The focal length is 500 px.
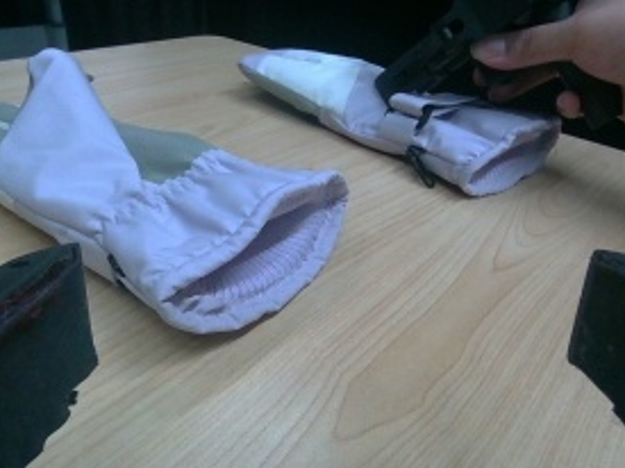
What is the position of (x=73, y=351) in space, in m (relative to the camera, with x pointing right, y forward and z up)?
(-0.040, 0.080, -0.020)

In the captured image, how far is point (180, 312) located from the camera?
0.523 ft

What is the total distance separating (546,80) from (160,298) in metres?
0.291

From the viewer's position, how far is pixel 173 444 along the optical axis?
0.467 feet

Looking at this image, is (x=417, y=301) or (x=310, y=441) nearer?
(x=310, y=441)

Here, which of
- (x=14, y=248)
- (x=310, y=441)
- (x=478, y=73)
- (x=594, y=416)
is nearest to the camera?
(x=310, y=441)

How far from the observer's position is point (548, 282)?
23.9cm

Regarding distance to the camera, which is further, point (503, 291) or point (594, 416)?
point (503, 291)

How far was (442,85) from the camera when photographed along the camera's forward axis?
0.357 meters

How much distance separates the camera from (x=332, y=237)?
23.1cm

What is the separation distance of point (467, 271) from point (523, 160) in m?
0.129

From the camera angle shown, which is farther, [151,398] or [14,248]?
[14,248]

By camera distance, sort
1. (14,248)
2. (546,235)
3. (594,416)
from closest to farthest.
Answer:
1. (594,416)
2. (14,248)
3. (546,235)

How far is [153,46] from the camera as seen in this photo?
563 millimetres

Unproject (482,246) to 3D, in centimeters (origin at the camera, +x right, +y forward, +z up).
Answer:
(8.8, 26.0, -0.7)

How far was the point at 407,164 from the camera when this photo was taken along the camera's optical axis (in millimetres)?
341

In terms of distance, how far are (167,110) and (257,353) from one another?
0.265 m

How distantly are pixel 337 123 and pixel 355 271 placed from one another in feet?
0.544

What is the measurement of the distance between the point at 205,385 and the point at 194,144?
12.5 centimetres

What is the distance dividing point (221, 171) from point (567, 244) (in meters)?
0.189

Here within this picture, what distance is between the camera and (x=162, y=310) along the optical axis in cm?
15.5

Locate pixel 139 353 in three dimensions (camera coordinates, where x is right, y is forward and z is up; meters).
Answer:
(-0.062, 0.171, -0.042)

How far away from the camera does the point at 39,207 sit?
0.642ft
